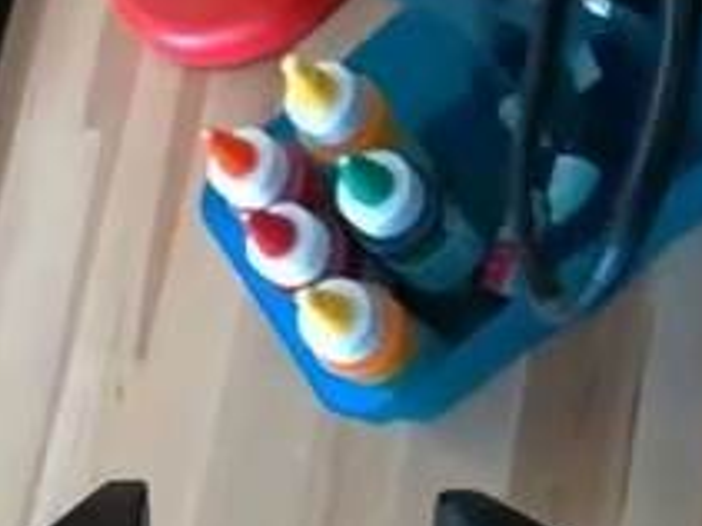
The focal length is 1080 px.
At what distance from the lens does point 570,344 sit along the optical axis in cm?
43.9

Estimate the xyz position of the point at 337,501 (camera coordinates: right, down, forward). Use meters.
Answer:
(-0.007, 0.101, 0.453)

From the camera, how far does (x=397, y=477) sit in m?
0.447

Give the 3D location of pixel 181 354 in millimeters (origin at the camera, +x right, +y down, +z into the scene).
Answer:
(-81, 43, 503)

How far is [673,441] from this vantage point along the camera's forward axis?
41.4cm

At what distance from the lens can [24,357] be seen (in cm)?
53.5

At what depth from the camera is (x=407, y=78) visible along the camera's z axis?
45.6 centimetres

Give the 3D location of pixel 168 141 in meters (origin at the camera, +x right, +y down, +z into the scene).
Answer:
(-0.093, -0.061, 0.541)

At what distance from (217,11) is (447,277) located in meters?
0.183

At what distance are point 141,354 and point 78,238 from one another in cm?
7.7

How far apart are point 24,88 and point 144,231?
12.6 cm

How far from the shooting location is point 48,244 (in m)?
0.551

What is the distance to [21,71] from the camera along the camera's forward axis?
593mm

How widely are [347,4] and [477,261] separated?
0.517ft

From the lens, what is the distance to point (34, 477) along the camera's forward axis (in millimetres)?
512

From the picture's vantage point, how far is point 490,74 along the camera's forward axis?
0.470 m
